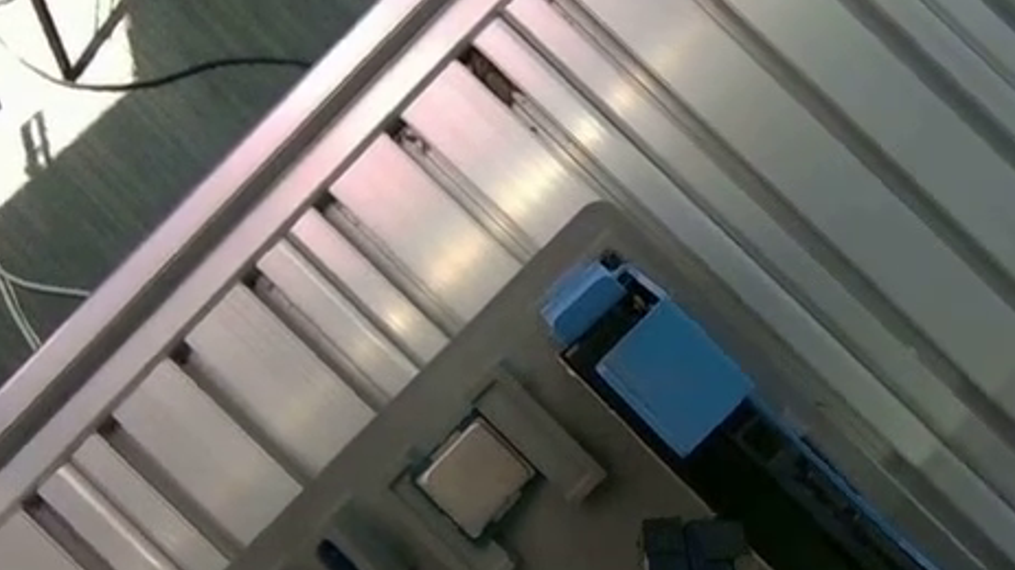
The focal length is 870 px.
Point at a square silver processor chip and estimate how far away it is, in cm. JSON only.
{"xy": [476, 476], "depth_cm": 31.4}
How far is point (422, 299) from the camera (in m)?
0.34
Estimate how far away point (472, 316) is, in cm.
32.7
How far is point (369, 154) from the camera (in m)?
0.34
